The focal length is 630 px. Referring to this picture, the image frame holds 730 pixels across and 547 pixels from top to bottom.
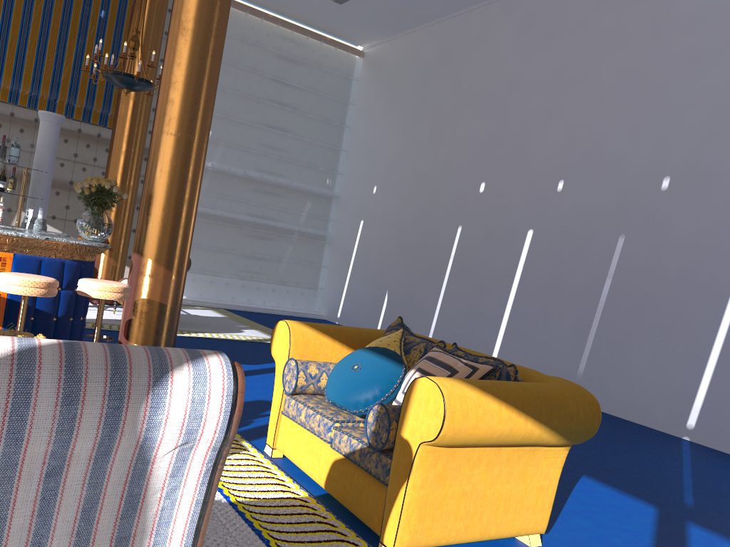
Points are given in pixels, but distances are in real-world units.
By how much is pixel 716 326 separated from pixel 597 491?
3206 millimetres

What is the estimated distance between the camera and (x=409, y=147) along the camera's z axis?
1163 centimetres

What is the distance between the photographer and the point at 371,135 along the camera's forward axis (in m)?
12.8

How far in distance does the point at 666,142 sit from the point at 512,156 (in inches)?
97.0

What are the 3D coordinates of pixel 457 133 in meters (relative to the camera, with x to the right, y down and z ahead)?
(1.31, -2.45, 10.53)

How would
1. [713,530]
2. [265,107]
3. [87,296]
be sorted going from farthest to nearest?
[265,107] → [87,296] → [713,530]

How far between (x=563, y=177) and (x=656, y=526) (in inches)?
221

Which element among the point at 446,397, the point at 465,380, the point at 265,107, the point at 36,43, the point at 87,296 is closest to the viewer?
the point at 446,397

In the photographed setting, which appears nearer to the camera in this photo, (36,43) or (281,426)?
(281,426)

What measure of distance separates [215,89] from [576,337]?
5217mm

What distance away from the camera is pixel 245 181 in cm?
1235

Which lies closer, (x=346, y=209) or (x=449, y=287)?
(x=449, y=287)

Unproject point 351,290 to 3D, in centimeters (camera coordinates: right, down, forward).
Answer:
(-54, 21, 1263)

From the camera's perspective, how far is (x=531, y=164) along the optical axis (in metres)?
9.06

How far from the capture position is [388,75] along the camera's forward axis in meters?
12.6

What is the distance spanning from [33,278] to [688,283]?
6.30m

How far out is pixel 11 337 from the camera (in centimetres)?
125

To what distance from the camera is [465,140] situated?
33.9 feet

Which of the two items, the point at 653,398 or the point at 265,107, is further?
the point at 265,107

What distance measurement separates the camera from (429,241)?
35.3 ft

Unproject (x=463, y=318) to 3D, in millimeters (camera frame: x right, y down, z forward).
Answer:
(1312, 599, 9825)

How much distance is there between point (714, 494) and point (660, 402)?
2373 millimetres

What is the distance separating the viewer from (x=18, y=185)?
594cm
